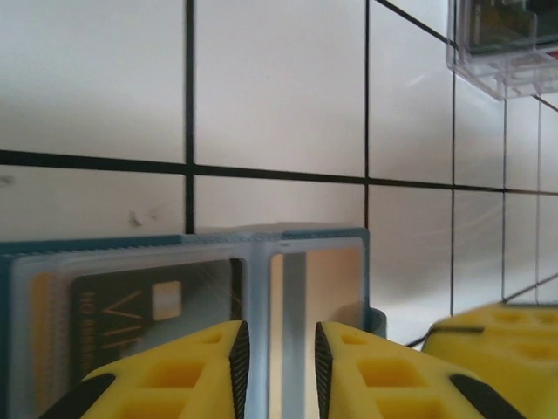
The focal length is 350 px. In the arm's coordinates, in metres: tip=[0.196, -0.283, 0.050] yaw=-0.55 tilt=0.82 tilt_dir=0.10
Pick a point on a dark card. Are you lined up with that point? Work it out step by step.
Dark card: at (148, 305)
Where the gripper would land if lowered vertically: (215, 308)
Gap right in the picture ≈ -0.023 m
Gap up in the picture ≈ 0.005 m
Picture right, in the arm's axes = (cos(yaw), sin(yaw)) = (cos(-0.55), sin(-0.55)) = (0.853, -0.523)
Picture up, in the arm's axes = (-sin(yaw), cos(yaw)) = (0.523, 0.853)
Move = gap right * picture right + gap up * picture up = -0.023 * (0.853, -0.523) + 0.005 * (0.523, 0.853) = (-0.017, 0.016) m
Target = tip + move = (0.196, -0.283) + (-0.017, 0.016) = (0.179, -0.267) m
Distance to move = sqrt((-0.017)^2 + 0.016^2) = 0.023 m
Lined up (within 0.02 m)? 0.023 >= 0.02, so no
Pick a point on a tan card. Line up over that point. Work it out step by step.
Tan card: at (336, 279)
Where the gripper would land if lowered vertically: (215, 308)
Gap right in the picture ≈ 0.064 m
Gap up in the picture ≈ 0.002 m
Picture right, in the arm's axes = (cos(yaw), sin(yaw)) = (cos(-0.55), sin(-0.55)) = (0.853, -0.523)
Picture up, in the arm's axes = (-sin(yaw), cos(yaw)) = (0.523, 0.853)
Move = gap right * picture right + gap up * picture up = 0.064 * (0.853, -0.523) + 0.002 * (0.523, 0.853) = (0.056, -0.032) m
Target = tip + move = (0.196, -0.283) + (0.056, -0.032) = (0.252, -0.315) m
Distance to move = sqrt(0.056^2 + (-0.032)^2) = 0.064 m
Lined up before moving (within 0.02 m)? 0.064 >= 0.02, so no
